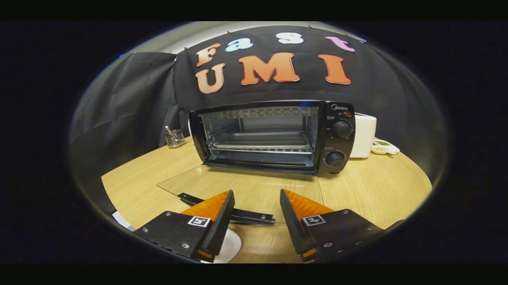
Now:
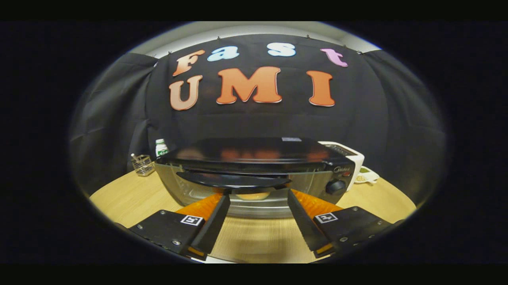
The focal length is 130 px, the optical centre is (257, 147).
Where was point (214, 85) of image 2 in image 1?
[236, 70]
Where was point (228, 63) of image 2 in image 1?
[245, 52]
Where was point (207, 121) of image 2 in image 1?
[234, 101]
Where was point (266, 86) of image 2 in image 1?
[283, 68]
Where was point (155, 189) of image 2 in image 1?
[183, 156]
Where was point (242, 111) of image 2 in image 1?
[265, 89]
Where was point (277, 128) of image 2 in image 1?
hidden
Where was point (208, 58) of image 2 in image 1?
[226, 49]
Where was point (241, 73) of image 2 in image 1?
[259, 59]
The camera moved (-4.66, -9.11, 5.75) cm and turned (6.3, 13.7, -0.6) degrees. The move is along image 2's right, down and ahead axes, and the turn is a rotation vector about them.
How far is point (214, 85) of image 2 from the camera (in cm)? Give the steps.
In image 1: (236, 70)
Lens distortion: too large to triangulate
Depth by eye ≈ 72.5 cm
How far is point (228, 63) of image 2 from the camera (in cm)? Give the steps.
In image 1: (245, 52)
Lens distortion: too large to triangulate
Depth by eye ≈ 66.4 cm
